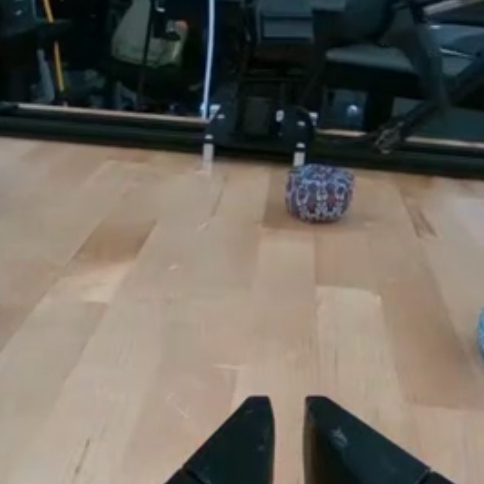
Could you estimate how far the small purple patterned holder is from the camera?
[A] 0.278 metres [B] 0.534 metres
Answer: B
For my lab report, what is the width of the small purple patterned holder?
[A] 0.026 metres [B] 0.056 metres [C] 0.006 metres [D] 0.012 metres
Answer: B
